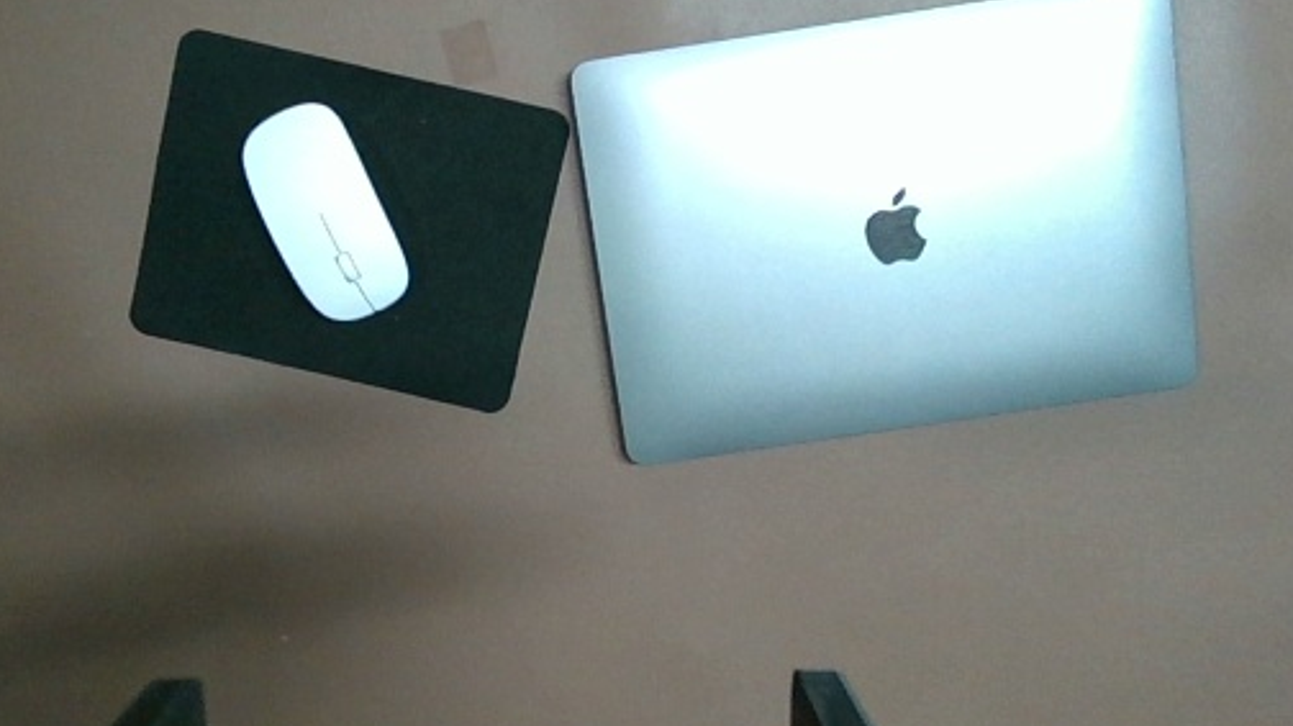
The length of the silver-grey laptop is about 29.9 cm.
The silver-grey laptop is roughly 20.8 cm across.
